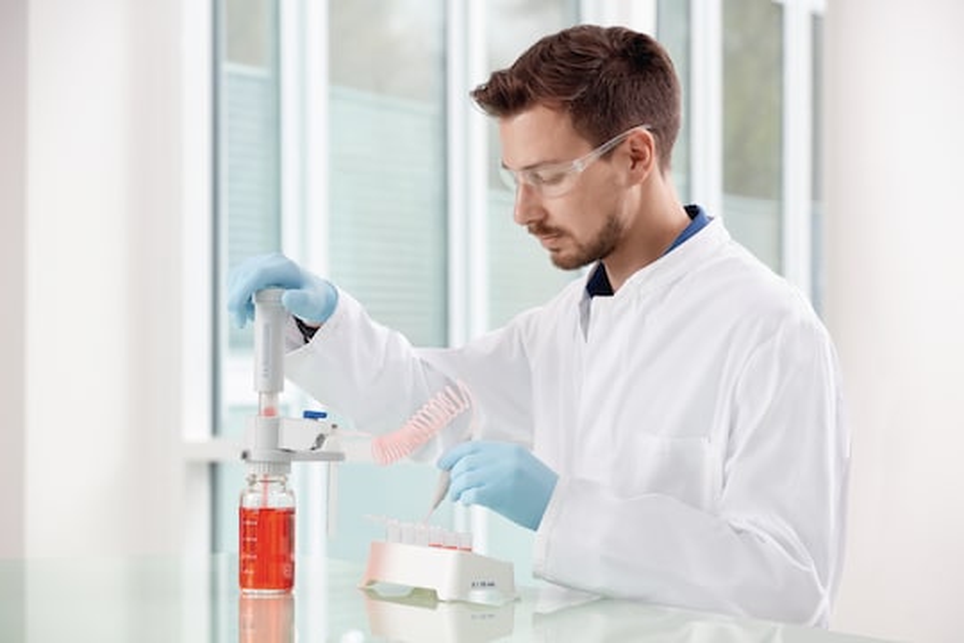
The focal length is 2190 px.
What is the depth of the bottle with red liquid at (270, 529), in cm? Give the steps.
Endpoints: (267, 464), (267, 594)
True size ≈ 11.8 cm
Apparent size = 594 − 464 = 130 px
Depth = focal length × true size ÷ apparent size = 2190 × 11.8 ÷ 130 = 198.8 cm
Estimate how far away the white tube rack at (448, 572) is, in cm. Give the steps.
Endpoints: (366, 564), (514, 581)
True size ≈ 13.6 cm
Apparent size = √((514 − 366)² + (581 − 564)²) = 149 px
Depth = focal length × true size ÷ apparent size = 2190 × 13.6 ÷ 149 = 199.9 cm
